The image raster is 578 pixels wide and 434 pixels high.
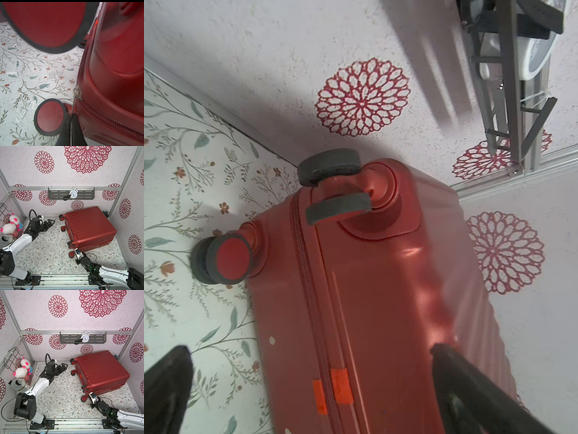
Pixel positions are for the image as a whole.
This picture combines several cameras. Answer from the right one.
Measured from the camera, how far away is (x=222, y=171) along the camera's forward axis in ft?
1.075

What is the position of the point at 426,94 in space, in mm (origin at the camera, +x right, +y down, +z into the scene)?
(108, -198, 458)

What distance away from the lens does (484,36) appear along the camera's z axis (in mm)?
261

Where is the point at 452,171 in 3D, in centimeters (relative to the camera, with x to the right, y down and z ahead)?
(23.3, -11.3, 71.8)

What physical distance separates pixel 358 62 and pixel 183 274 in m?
0.355

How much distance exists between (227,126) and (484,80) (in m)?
0.346

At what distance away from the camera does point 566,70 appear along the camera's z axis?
47.0 centimetres

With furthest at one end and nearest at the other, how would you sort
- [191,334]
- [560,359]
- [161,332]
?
[560,359] → [191,334] → [161,332]

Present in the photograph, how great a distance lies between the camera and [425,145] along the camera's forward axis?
1.945 feet

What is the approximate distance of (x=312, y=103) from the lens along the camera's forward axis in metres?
0.427

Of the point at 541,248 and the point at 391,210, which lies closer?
the point at 391,210

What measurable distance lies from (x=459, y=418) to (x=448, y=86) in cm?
46.2

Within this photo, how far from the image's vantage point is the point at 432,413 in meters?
0.221

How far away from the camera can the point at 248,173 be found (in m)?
0.368

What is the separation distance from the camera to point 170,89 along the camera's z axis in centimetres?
29.2

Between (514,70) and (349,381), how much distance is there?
330 mm

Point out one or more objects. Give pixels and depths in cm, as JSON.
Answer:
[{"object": "zipper track", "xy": [307, 287], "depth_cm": 26.1}]

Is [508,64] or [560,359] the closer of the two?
[508,64]
